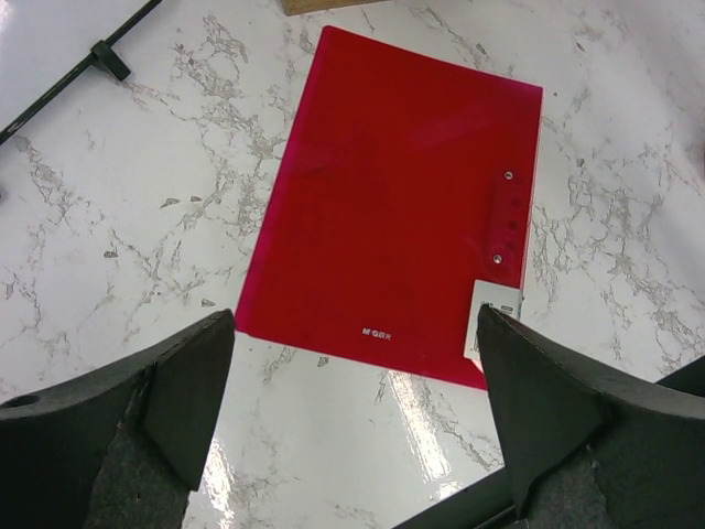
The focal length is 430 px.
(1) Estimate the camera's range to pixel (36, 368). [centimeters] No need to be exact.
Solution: The depth is 31 cm.
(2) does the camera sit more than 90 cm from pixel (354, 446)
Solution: nope
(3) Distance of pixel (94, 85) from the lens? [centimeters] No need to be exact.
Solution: Approximately 37 cm.
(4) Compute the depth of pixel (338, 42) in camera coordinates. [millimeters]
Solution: Close to 429 mm.
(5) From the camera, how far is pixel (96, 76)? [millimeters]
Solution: Roughly 373 mm from the viewpoint.
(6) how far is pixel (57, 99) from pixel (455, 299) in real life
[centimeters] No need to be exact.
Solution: approx 38 cm
